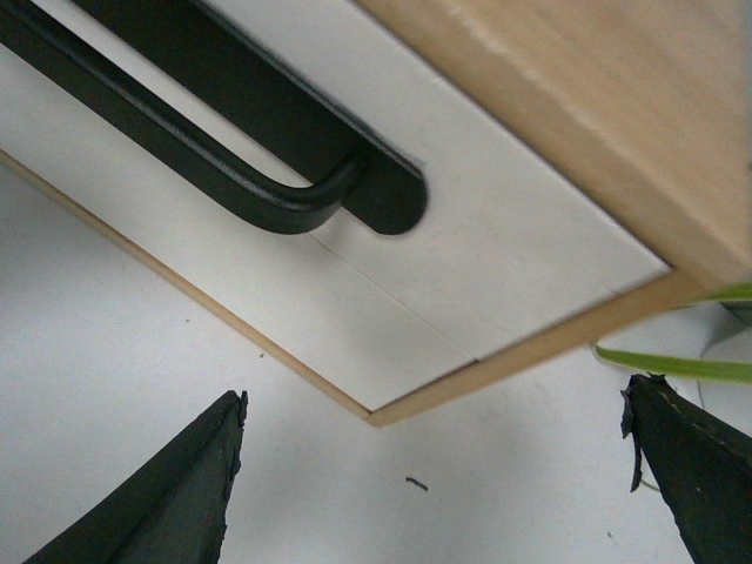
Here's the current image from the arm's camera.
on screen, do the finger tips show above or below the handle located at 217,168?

below

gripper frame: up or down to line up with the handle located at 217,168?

up

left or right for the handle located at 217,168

left

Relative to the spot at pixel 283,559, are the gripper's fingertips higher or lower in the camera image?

higher

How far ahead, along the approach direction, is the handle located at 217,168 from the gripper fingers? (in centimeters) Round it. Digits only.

3

